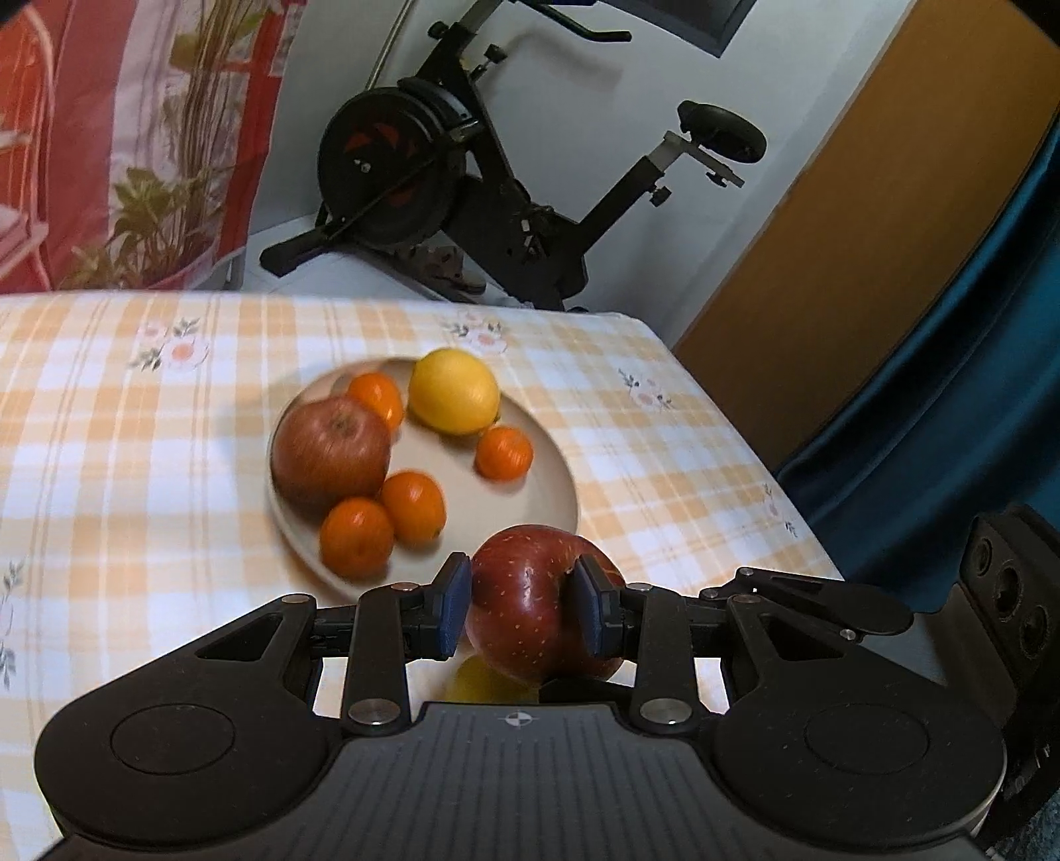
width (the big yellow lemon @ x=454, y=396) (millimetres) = 61
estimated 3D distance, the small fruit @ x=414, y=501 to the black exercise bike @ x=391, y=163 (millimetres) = 1177
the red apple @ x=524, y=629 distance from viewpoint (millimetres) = 143
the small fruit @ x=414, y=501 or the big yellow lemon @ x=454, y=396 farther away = big yellow lemon
